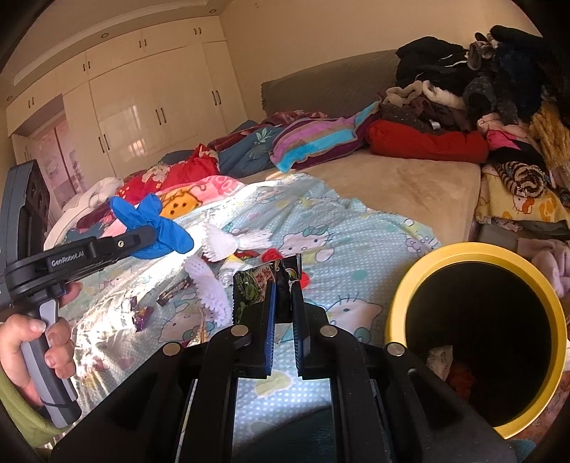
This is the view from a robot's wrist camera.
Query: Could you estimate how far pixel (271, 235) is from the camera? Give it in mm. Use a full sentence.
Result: The camera sees pixel (271, 235) at a depth of 435 mm.
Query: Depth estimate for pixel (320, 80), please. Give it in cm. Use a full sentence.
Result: The depth of pixel (320, 80) is 149.6 cm.
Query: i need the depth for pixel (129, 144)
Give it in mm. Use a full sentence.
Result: Pixel (129, 144) sits 2006 mm from the camera.
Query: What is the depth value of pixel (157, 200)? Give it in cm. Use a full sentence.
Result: Pixel (157, 200) has a depth from the camera of 18.7 cm.
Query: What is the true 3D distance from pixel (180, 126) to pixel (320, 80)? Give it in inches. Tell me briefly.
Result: Straight-line distance, pixel (180, 126) to pixel (320, 80): 72.8 in.
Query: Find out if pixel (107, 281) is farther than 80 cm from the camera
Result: No
